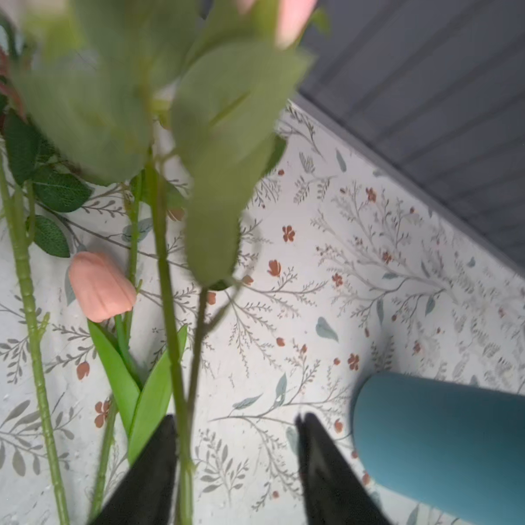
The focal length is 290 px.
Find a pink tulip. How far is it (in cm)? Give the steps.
Pixel: (103, 290)
Edges: (88, 252), (115, 315)
Apparent size = √((115 − 88)² + (315 − 252)²) = 69 px
Physical size ≈ 4.2 cm
Distance from the camera = focal length × physical size ÷ apparent size = 290 × 4.2 ÷ 69 = 17.7 cm
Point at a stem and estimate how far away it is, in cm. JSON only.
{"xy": [13, 201], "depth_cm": 19.2}
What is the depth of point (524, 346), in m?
0.470
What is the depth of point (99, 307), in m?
0.186
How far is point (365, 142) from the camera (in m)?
0.420
